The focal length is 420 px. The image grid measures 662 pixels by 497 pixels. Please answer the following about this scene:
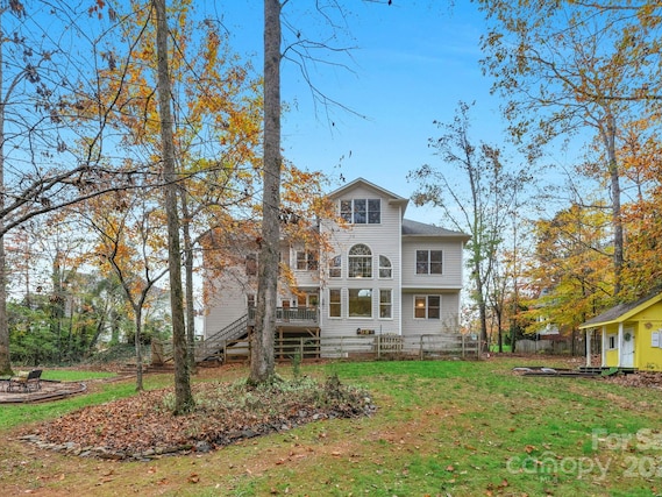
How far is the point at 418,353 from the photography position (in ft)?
69.3

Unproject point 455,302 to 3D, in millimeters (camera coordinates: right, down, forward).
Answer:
(7159, 3074, 24135)

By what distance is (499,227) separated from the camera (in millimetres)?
27677

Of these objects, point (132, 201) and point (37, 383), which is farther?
point (37, 383)

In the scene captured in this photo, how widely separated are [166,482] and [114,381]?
13.8m

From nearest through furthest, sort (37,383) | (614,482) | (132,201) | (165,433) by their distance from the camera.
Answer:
(614,482), (165,433), (132,201), (37,383)

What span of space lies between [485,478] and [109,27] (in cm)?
660

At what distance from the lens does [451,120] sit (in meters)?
26.5

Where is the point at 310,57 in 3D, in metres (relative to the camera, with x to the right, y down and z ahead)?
(-0.39, -3.63, 8.06)

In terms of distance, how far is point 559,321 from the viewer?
2565cm

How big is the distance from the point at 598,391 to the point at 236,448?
908cm

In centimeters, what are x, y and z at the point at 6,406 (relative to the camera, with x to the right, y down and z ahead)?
(-857, 418, 1136)

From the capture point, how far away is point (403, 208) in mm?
23545

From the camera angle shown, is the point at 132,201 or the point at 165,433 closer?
the point at 165,433

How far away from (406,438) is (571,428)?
9.32ft

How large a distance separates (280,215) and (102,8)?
6.32 metres

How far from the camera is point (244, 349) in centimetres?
2273

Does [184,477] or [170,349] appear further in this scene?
[170,349]

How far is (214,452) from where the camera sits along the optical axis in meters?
6.39

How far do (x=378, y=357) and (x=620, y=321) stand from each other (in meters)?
10.0

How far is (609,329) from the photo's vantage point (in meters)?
15.6

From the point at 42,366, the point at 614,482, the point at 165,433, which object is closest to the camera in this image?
the point at 614,482

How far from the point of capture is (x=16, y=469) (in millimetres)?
6020
